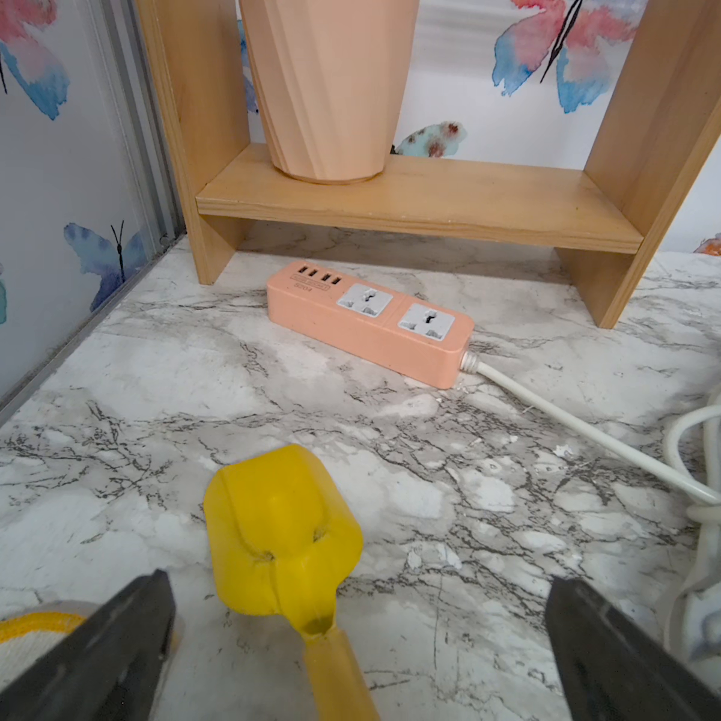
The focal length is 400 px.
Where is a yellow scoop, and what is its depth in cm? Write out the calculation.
Position in the image: (282, 544)
Edges: (221, 600), (343, 581)
Size in the image = √((343 − 221)² + (600 − 581)²) = 123 px
Real size ≈ 5.0 cm
Distance from the camera = focal length × real size ÷ size in the image = 400 × 5.0 ÷ 123 = 16.3 cm
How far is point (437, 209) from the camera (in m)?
0.316
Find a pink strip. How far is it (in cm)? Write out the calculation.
Position in the image: (371, 321)
Edges: (266, 287), (463, 355)
Size in the image = √((463 − 266)² + (355 − 287)²) = 208 px
Real size ≈ 15.3 cm
Distance from the camera = focal length × real size ÷ size in the image = 400 × 15.3 ÷ 208 = 29.4 cm
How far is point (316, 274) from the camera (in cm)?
32.3
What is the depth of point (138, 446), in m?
0.237
